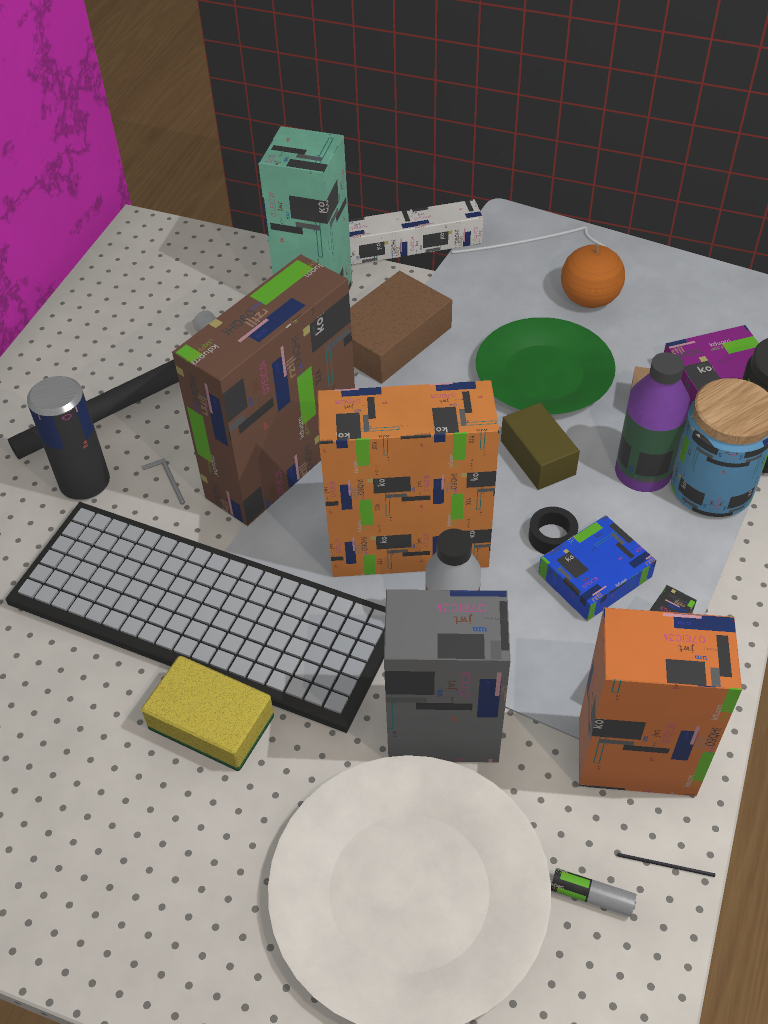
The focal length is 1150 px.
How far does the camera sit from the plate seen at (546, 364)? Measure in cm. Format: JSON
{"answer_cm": 129.0}
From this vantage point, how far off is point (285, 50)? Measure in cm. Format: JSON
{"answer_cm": 159.7}
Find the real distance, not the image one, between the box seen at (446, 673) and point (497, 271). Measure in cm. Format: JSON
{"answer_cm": 67.4}
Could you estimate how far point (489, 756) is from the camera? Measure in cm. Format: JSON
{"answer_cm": 98.1}
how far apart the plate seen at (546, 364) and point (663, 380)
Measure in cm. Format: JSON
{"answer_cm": 23.6}
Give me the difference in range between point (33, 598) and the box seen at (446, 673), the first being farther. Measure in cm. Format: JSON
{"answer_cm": 21.7}
